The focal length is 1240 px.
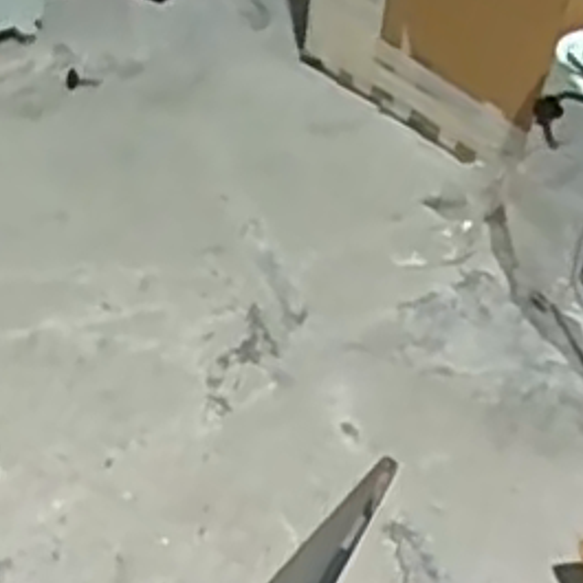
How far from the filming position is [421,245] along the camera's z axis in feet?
3.962

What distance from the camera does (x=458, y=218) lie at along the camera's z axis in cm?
121.9

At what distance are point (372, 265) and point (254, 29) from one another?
361 mm

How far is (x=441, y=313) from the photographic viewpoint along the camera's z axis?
3.767ft

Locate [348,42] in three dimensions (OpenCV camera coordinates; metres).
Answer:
(0.056, -0.254, 1.314)

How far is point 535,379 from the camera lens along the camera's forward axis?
3.663 ft

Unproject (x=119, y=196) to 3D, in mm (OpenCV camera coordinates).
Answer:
(-161, -89, 1164)

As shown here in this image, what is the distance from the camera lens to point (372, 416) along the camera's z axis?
1.049 m

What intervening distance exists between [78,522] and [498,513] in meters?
0.333

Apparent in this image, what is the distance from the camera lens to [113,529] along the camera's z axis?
95.2cm

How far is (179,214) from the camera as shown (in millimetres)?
1181

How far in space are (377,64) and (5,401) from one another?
0.532m

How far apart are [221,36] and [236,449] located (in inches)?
22.24

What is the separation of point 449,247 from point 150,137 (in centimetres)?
31.2

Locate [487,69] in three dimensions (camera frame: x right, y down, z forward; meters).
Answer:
(0.181, -0.208, 1.223)

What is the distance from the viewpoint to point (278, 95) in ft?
4.439

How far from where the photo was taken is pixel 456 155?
1.286 metres
